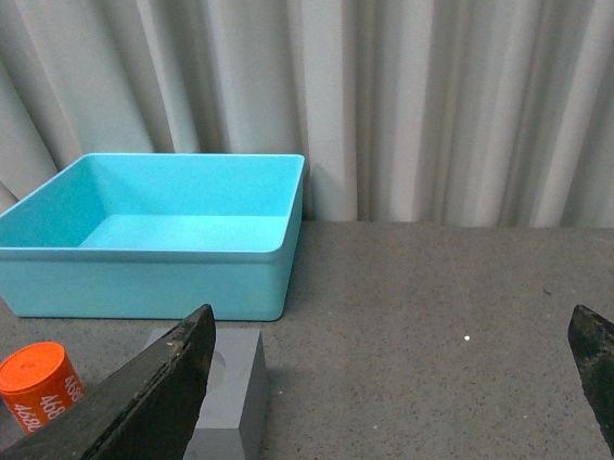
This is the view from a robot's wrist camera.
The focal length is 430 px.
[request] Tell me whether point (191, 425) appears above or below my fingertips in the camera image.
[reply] Point (191, 425) appears below the fingertips in the camera image.
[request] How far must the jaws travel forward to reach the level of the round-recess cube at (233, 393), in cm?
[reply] For the fingertips to be even with the round-recess cube at (233, 393), the arm must advance 12.2 centimetres.
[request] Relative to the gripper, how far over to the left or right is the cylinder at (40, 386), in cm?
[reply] With respect to the gripper tips, the lateral displacement of the cylinder at (40, 386) is 22.8 centimetres to the left.
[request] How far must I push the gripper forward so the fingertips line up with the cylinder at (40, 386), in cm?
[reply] The along-axis distance from the fingertips to the cylinder at (40, 386) works out to 12.8 centimetres.
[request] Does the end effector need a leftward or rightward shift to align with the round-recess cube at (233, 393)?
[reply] In the photo, the round-recess cube at (233, 393) is found to the left of the gripper.
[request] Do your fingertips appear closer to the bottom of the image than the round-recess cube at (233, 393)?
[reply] No.
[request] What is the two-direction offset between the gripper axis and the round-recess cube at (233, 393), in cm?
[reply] The alignment correction needed for the round-recess cube at (233, 393) in the end effector's frame is 8.8 centimetres to the left and 18.5 centimetres down.
